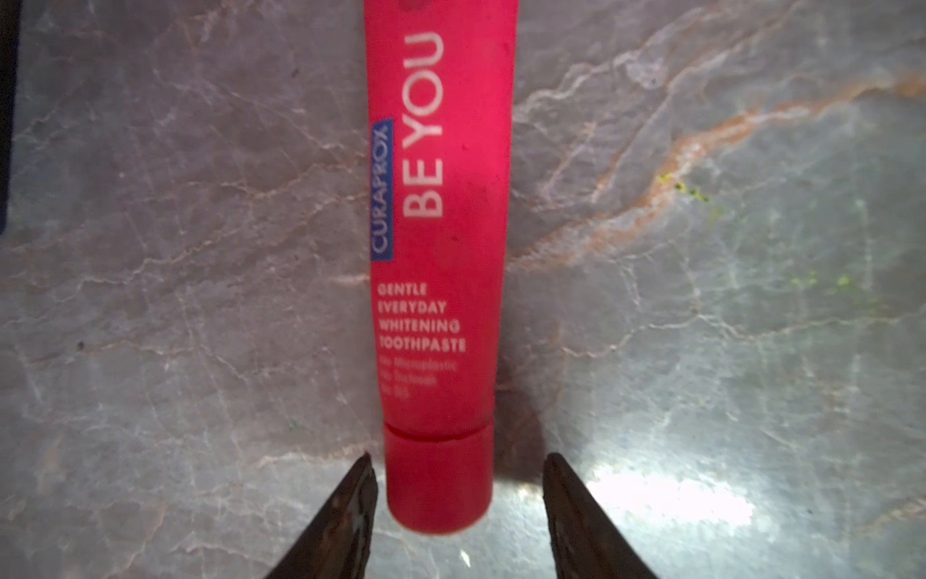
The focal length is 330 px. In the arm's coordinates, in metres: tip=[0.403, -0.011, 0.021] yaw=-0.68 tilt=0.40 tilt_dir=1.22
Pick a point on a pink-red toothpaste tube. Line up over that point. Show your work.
Pink-red toothpaste tube: at (439, 45)
Spot straight below the gripper: (460, 470)
Error right in the image ≈ -0.003 m
Error up in the image ≈ 0.103 m
Image right, in the arm's axes = (cos(yaw), sin(yaw)) = (cos(-0.68), sin(-0.68)) = (0.778, -0.629)
Image up, in the arm's axes = (-sin(yaw), cos(yaw)) = (0.629, 0.778)
Move = error right · image right + error up · image up = -0.003 · (0.778, -0.629) + 0.103 · (0.629, 0.778) = (0.062, 0.082) m
Target = tip + move = (0.403, -0.011) + (0.062, 0.082) = (0.465, 0.071) m
Distance to move = √(0.062² + 0.082²) = 0.103 m
Lined up before moving (within 0.02 m)? 0.103 ≥ 0.02, so no
